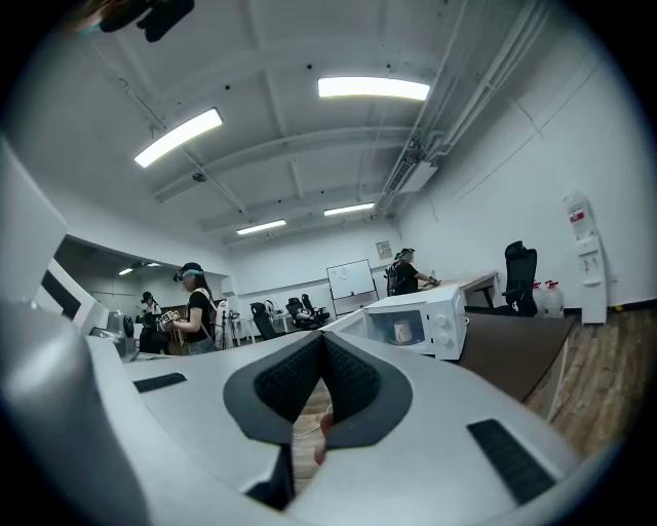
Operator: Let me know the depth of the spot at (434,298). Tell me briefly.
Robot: Depth: 0.55 m.
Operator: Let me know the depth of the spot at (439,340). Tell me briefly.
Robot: Depth: 0.48 m.
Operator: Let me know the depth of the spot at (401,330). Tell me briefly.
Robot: Depth: 0.66 m.
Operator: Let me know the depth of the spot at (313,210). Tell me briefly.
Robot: Depth: 4.10 m.
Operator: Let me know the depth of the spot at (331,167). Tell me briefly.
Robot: Depth: 2.97 m.
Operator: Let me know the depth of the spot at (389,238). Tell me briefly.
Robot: Depth: 4.84 m.
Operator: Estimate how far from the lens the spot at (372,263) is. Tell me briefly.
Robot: About 4.72 m from the camera.
